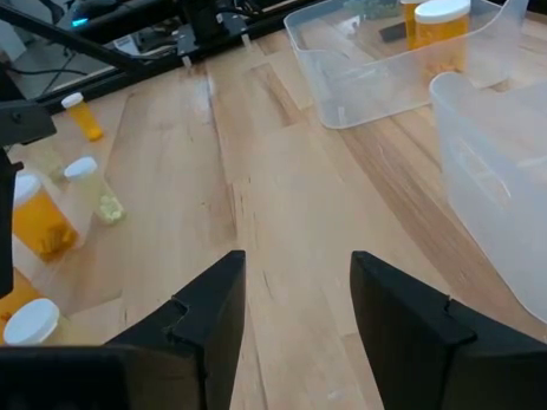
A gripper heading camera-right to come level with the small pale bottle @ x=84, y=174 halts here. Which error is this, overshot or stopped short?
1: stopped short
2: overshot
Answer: 2
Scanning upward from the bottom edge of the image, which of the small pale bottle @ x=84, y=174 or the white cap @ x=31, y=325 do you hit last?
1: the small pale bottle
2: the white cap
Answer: 1
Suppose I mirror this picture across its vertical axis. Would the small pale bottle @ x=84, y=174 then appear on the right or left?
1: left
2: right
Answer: 2
